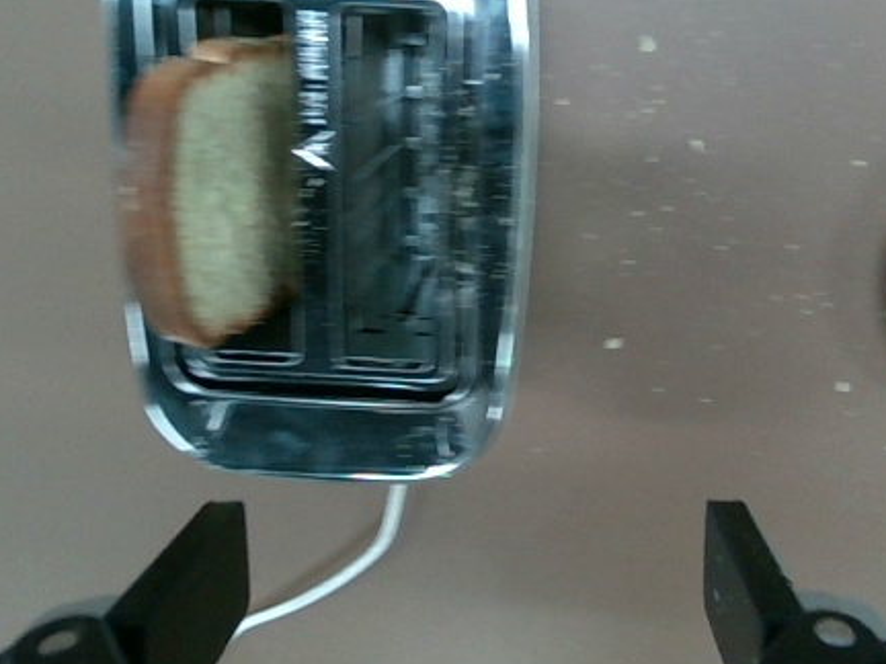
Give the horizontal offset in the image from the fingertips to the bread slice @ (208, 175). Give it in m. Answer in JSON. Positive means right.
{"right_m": -0.10}
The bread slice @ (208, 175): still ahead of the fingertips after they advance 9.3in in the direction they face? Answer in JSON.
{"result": false}
